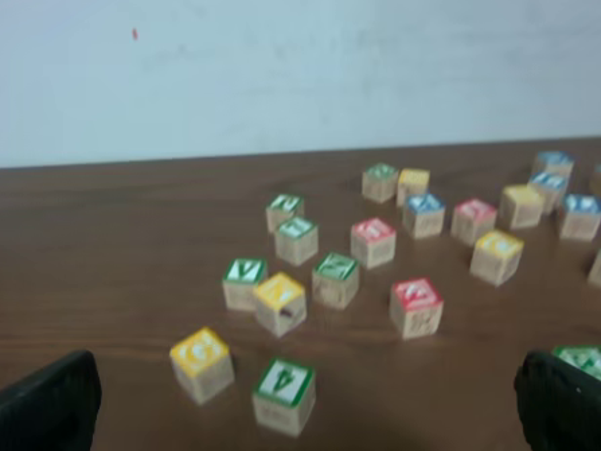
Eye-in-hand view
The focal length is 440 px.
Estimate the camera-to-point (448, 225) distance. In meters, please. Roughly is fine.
Point (448, 225) sits about 0.45 meters away.
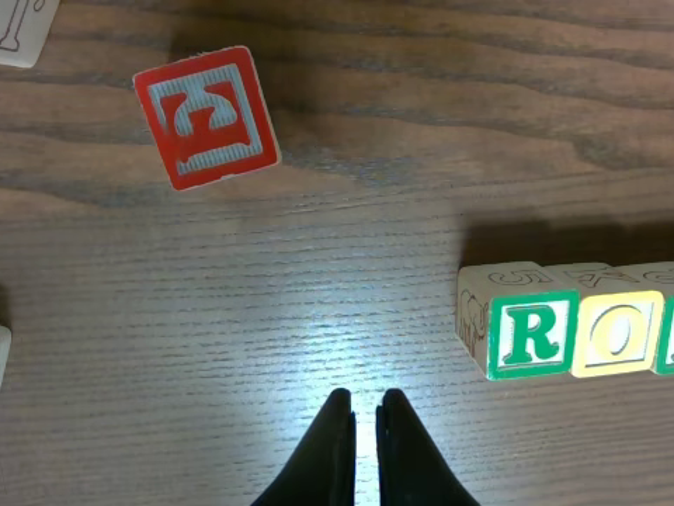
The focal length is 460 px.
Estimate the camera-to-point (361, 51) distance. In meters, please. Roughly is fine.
Point (361, 51) sits about 0.14 meters away.
